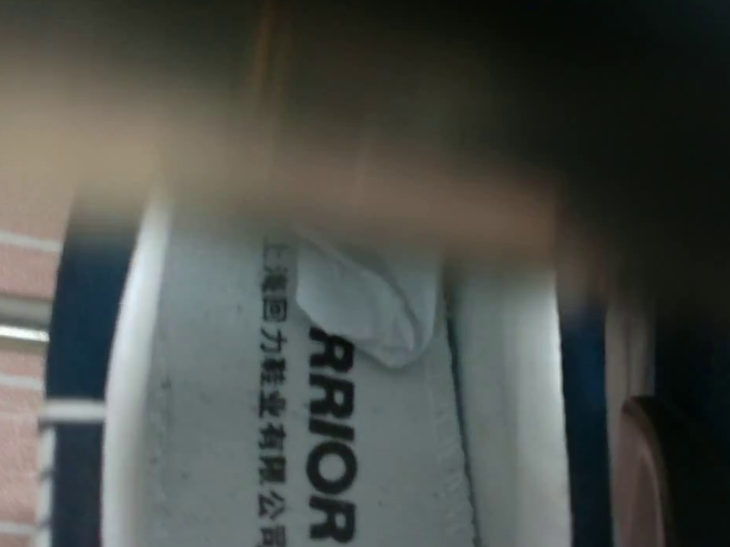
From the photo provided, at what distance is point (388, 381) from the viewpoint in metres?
0.13

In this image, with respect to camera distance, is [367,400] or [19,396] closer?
[367,400]

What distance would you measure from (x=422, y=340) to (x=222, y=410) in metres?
0.04

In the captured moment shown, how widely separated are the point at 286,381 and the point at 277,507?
2.1 cm

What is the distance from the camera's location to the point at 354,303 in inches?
5.06

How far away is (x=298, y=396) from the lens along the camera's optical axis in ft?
0.41

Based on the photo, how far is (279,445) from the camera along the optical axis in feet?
0.40

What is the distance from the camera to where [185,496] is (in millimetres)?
117

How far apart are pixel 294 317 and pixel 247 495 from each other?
0.104 feet

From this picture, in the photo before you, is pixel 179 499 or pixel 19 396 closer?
pixel 179 499

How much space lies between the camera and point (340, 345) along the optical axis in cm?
12.9

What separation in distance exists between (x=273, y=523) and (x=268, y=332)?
3.3 centimetres

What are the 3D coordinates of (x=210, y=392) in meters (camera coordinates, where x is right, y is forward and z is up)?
(-0.027, 0.123, -0.021)

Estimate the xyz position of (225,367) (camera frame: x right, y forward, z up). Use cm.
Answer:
(-2.4, 12.5, -1.6)

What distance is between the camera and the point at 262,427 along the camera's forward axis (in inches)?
4.84

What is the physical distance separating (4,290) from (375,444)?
0.450 feet

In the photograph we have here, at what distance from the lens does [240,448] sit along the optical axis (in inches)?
4.78

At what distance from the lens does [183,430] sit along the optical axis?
0.12 meters

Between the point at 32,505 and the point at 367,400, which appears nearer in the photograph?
the point at 367,400

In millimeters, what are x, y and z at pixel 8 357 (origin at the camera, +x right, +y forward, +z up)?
(-101, 206, -24)
